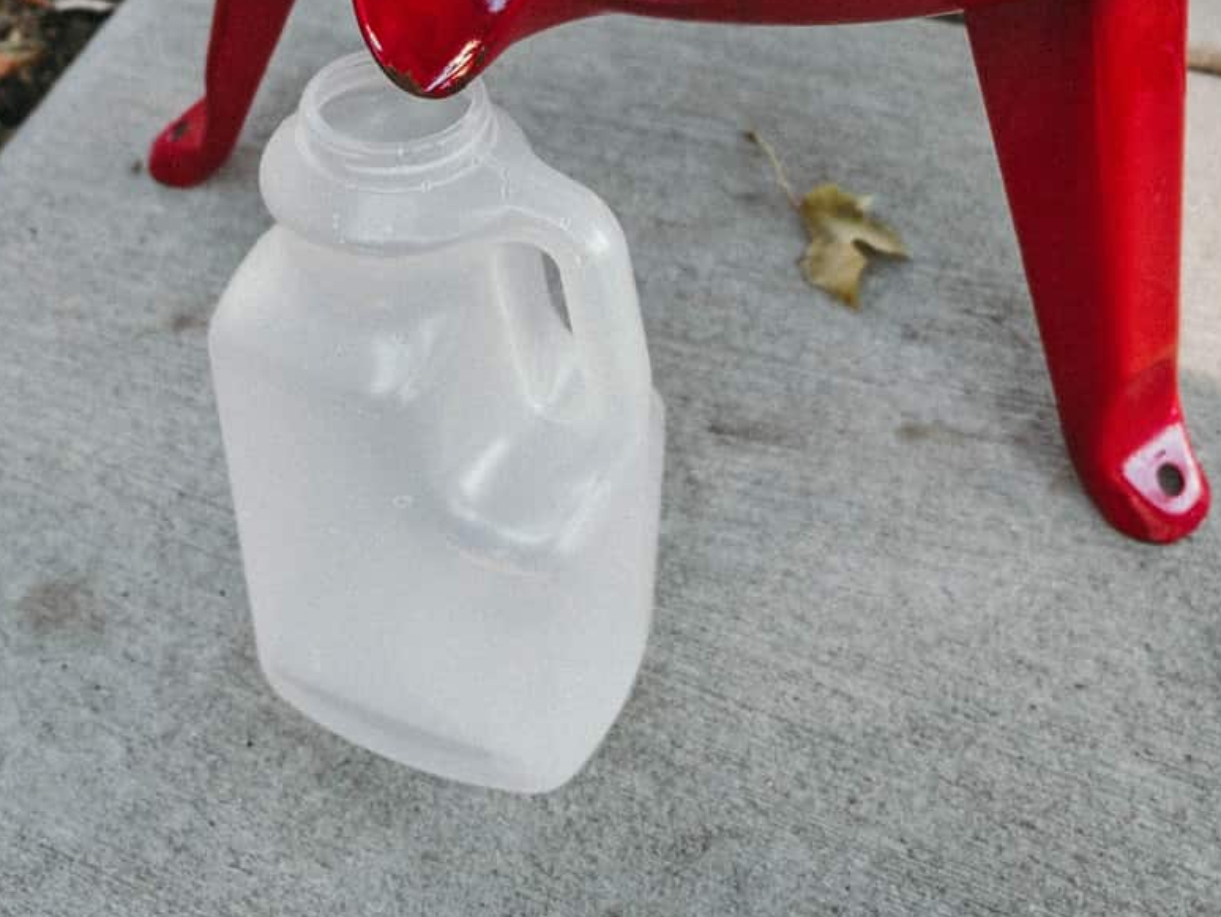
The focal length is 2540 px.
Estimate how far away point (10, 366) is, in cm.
86.7
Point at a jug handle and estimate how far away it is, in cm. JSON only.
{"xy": [586, 284], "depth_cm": 66.2}
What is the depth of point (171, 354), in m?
0.874
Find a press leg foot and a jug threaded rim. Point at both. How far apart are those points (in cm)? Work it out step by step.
Press leg foot: pixel (1105, 221), depth ≈ 77.0 cm
Jug threaded rim: pixel (388, 119), depth ≈ 66.0 cm
Gap across the image ≈ 20.6 cm
Depth gap = 77.0 - 66.0 = 11.0 cm
Total distance = sqrt(gap across the image^2 + depth gap^2) = sqrt(20.6^2 + 11.0^2) = 23.4 cm
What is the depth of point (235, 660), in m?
0.778
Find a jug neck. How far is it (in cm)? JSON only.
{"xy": [384, 160], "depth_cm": 63.2}
